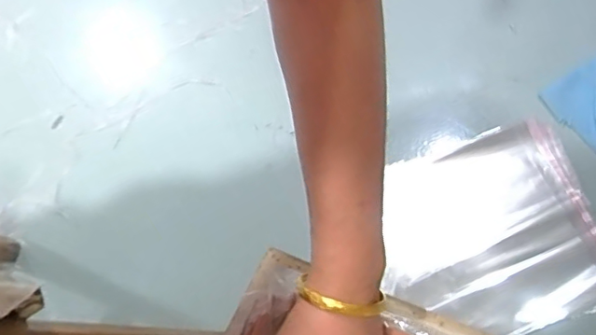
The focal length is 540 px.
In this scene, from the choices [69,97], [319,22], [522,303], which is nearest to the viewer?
[319,22]

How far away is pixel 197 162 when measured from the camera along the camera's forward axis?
95.6 cm

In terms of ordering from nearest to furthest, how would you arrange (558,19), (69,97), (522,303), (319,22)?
(319,22) < (522,303) < (558,19) < (69,97)

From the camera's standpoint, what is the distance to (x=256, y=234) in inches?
34.34

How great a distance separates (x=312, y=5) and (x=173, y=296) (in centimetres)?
62.6

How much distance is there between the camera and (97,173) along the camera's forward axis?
3.243ft

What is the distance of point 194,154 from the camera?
3.167 feet

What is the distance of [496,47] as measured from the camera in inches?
37.49

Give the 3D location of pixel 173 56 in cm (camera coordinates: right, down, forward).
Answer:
(-21.7, -20.5, 106.4)

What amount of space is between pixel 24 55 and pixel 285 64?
939 mm

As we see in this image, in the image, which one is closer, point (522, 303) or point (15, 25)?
point (522, 303)

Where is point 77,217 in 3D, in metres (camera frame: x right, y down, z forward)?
(-0.324, 0.074, 0.949)

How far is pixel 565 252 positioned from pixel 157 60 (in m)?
0.783

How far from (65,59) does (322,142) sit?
912 mm

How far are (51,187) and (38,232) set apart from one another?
8.6 cm

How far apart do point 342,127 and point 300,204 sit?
53.0 cm

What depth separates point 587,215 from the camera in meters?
0.747

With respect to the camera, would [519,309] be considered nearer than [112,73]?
Yes

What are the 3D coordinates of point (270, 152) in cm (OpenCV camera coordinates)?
(-3.8, -2.5, 91.7)

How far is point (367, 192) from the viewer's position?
0.349m

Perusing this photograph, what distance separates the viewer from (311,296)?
0.349 m

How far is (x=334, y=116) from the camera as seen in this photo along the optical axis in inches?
13.39

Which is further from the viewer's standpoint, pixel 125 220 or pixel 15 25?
pixel 15 25
